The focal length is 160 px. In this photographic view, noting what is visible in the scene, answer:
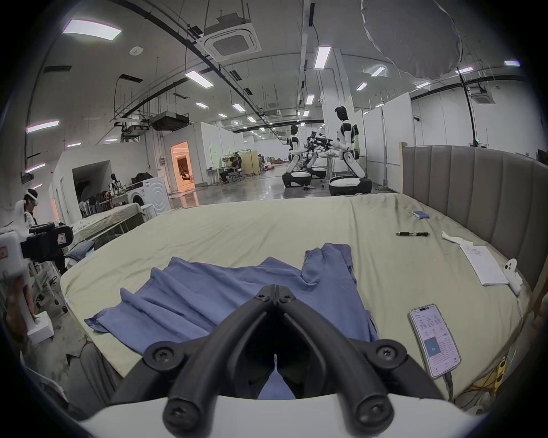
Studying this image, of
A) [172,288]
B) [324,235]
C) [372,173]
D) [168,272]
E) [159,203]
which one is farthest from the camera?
[372,173]

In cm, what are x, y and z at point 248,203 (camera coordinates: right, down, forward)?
(-17.4, -10.7, 109.7)

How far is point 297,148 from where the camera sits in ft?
11.92

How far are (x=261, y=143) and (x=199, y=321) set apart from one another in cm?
865.1

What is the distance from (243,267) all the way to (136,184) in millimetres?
2921

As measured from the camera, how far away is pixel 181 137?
6351mm

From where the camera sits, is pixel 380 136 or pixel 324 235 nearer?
pixel 324 235

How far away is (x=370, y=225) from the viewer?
1.870 feet

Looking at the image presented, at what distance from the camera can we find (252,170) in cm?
775.0

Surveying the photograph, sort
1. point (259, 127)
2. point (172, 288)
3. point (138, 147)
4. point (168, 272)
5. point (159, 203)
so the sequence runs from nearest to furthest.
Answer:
point (172, 288) → point (168, 272) → point (159, 203) → point (138, 147) → point (259, 127)

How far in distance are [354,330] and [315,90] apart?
27.664ft

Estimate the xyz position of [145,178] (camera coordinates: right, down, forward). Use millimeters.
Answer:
(-2453, -787, 2402)

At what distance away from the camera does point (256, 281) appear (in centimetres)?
35.3

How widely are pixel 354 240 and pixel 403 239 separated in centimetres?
18.0

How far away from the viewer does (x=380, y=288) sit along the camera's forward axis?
28.4 cm

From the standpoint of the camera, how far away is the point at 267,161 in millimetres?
7971

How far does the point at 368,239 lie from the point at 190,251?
2.029 feet

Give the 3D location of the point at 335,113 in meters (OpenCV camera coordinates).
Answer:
(2.253, -3.900, 4.886)

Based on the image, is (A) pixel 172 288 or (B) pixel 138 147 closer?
(A) pixel 172 288

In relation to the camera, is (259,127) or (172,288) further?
(259,127)

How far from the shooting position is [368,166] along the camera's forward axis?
3604 mm

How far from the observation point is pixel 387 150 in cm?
254.9

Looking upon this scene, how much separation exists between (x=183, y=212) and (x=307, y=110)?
8.51 m
